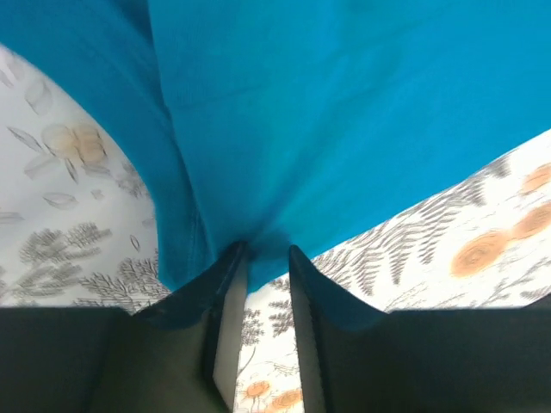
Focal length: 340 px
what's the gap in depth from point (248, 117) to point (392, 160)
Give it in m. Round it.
0.03 meters
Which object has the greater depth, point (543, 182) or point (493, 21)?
point (543, 182)
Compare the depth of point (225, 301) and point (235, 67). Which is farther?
point (235, 67)
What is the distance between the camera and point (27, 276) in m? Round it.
0.13 meters
